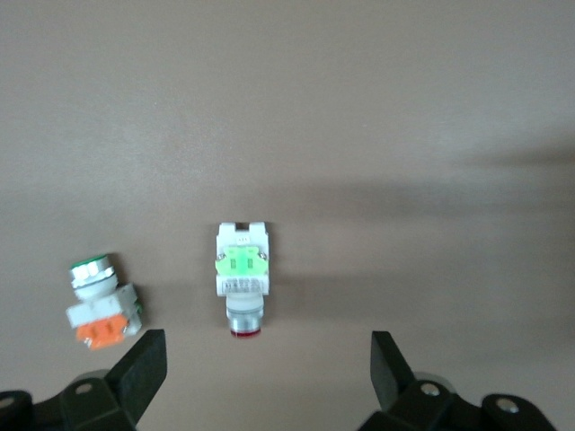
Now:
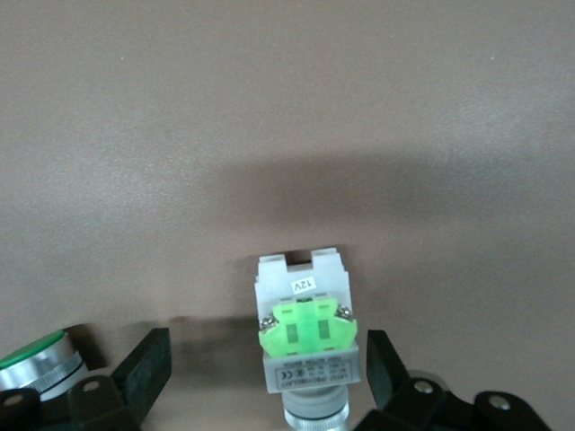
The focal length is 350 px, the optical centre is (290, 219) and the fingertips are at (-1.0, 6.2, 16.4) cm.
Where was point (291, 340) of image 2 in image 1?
[232, 267]
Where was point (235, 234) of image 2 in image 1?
[210, 210]
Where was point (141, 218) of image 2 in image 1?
[156, 194]
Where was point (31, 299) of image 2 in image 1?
[87, 234]
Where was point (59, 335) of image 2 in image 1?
[102, 256]
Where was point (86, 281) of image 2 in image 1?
[120, 227]
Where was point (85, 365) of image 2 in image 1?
[116, 275]
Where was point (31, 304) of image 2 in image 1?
[87, 237]
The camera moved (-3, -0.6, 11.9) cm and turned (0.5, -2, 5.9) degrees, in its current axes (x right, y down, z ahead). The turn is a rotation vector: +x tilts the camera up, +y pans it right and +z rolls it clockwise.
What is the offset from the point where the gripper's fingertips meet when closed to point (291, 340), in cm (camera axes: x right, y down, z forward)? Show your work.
Same point in image 1: (232, 267)
Lens distortion: small
Without the rotation = (232, 267) rotated by (-0.5, 2, -5.9) degrees = (250, 275)
Disparity in y = 275 - 340 = -65 px
Pixels from centre = 275 - 219 = 56 px
Depth = (focal length * move down - pixels from centre * move ahead) / disparity = (350 * (-0.6) - 56 * 11.9) / (-65) = (-210 - 666.4) / (-65) = -876.4 / (-65) = 13.5 cm
Right of the camera = (x - centre x) * depth / focal length = (291 - 290) * 13.5 / 350 = 0.0 cm
Down from the camera = (y - centre y) * depth / focal length = (340 - 219) * 13.5 / 350 = 4.7 cm
From the fingertips = (right, down, depth) - fingertips = (0.0, 4.7, 13.5) - (-1.0, 6.2, 16.4) = (1.0, -1.5, -2.9) cm
Between the fingers? maybe
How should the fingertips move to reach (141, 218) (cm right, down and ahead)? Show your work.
Same point in image 1: (156, 194)
Lens distortion: small
Without the rotation = (156, 194) rotated by (-0.5, 2, -5.9) degrees = (168, 210)
Disparity in x = 168 - 141 = 27 px
Pixels from centre = 168 - 290 = -122 px
Depth = (focal length * move right - pixels from centre * move ahead) / disparity = (350 * (-3) - (-122) * 11.9) / 27 = (-1050 - (-1451.8)) / 27 = 401.8 / 27 = 14.9 cm
Right of the camera = (x - centre x) * depth / focal length = (141 - 290) * 14.9 / 350 = -6.3 cm
Down from the camera = (y - centre y) * depth / focal length = (218 - 219) * 14.9 / 350 = 0.0 cm
From the fingertips = (right, down, depth) - fingertips = (-6.3, 0.0, 14.9) - (-1.0, 6.2, 16.4) = (-5.3, -6.2, -1.5) cm
Between the fingers? no
